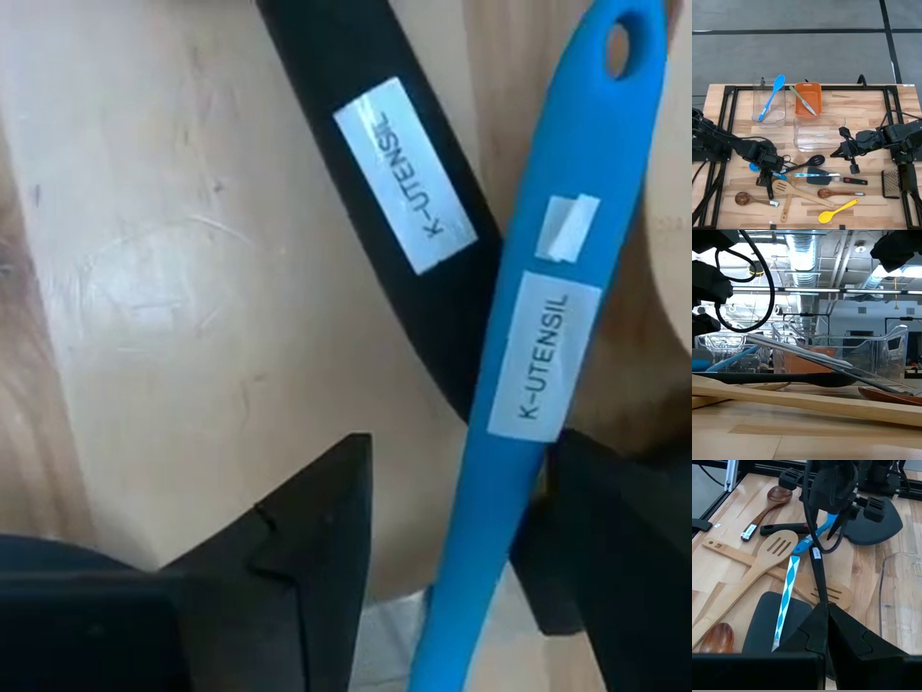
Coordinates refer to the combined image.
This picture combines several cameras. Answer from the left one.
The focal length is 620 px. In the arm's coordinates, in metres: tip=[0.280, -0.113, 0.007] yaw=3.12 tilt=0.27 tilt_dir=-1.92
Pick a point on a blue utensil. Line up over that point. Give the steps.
Blue utensil: at (538, 329)
Where the gripper would land: (467, 460)
Gap right in the picture ≈ 0.008 m
Gap up in the picture ≈ 0.024 m
Picture right, in the arm's axes = (cos(yaw), sin(yaw)) = (cos(3.12), sin(3.12)) = (-1.000, 0.022)
Picture up, in the arm's axes = (-sin(yaw), cos(yaw)) = (-0.022, -1.000)
Move = gap right × picture right + gap up × picture up = 0.008 × (-1.000, 0.022) + 0.024 × (-0.022, -1.000) = (-0.009, -0.024) m
New position = tip + move = (0.280, -0.113) + (-0.009, -0.024) = (0.271, -0.137) m
Distance to move = √((-0.009)² + (-0.024)²) = 0.026 m
Lined up before moving (within 0.02 m)? 0.026 ≥ 0.02, so no
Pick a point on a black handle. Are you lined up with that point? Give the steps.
Black handle: at (404, 184)
Where the gripper would land: (467, 460)
Gap right in the picture ≈ -0.011 m
Gap up in the picture ≈ 0.048 m
Picture right, in the arm's axes = (cos(yaw), sin(yaw)) = (cos(3.12), sin(3.12)) = (-1.000, 0.022)
Picture up, in the arm's axes = (-sin(yaw), cos(yaw)) = (-0.022, -1.000)
Move = gap right × picture right + gap up × picture up = -0.011 × (-1.000, 0.022) + 0.048 × (-0.022, -1.000) = (0.010, -0.048) m
New position = tip + move = (0.280, -0.113) + (0.010, -0.048) = (0.290, -0.161) m
Distance to move = √(0.010² + (-0.048)²) = 0.049 m
Lined up (within 0.02 m)? 0.049 ≥ 0.02, so no
